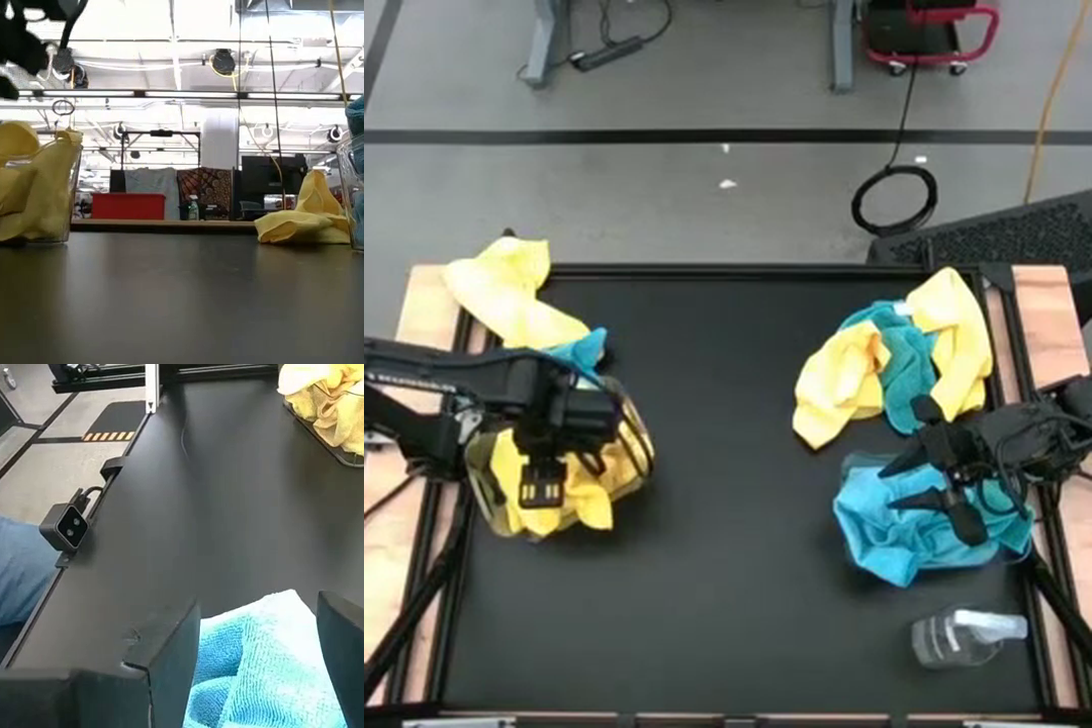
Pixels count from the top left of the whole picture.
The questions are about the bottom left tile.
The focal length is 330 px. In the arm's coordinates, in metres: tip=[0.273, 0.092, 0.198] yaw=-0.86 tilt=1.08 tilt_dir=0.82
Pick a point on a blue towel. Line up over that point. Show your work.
Blue towel: pixel (253, 656)
Spot straight below the gripper: (279, 670)
Gap right in the picture: about -0.012 m
Gap up in the picture: about 0.008 m
Picture right, in the arm's axes = (cos(yaw), sin(yaw)) = (cos(-0.86), sin(-0.86)) = (0.652, -0.758)
Picture up, in the arm's axes = (-sin(yaw), cos(yaw)) = (0.758, 0.652)
Move = gap right * picture right + gap up * picture up = -0.012 * (0.652, -0.758) + 0.008 * (0.758, 0.652) = (-0.002, 0.014) m
Goal = tip + move = (0.273, 0.092) + (-0.002, 0.014) = (0.271, 0.106) m
Length of the move = sqrt((-0.002)^2 + 0.014^2) = 0.014 m
Lined up to begin with (within 0.02 m)? 0.014 < 0.02, so yes
